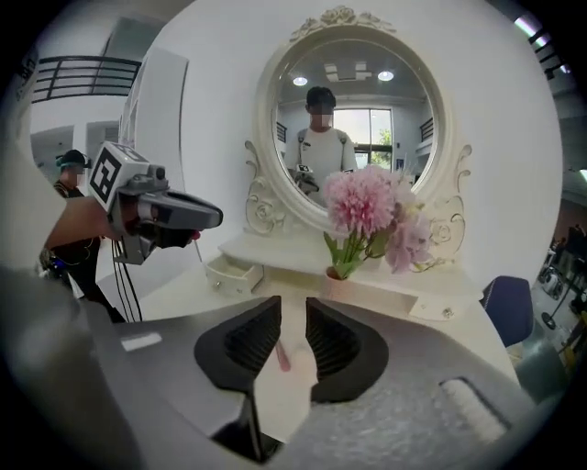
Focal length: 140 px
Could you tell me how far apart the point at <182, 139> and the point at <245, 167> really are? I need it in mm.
539 millimetres
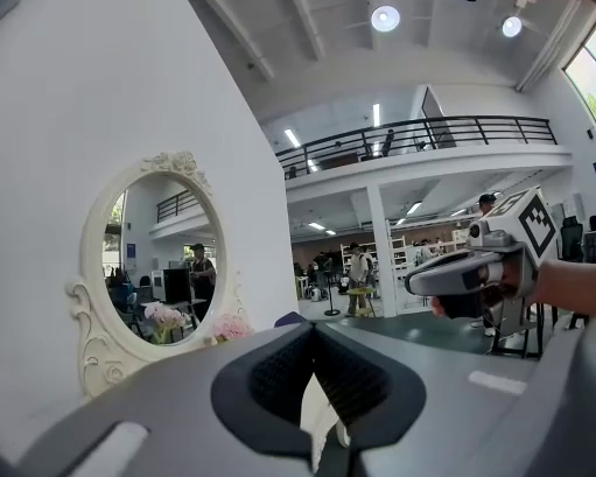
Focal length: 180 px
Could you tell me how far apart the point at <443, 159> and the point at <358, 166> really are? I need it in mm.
1533 millimetres
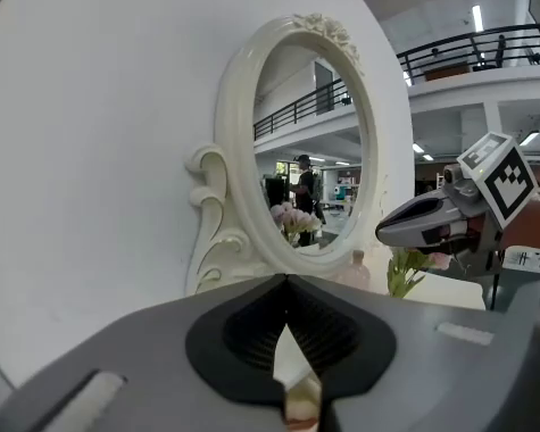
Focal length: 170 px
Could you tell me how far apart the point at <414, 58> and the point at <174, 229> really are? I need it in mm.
3967 millimetres
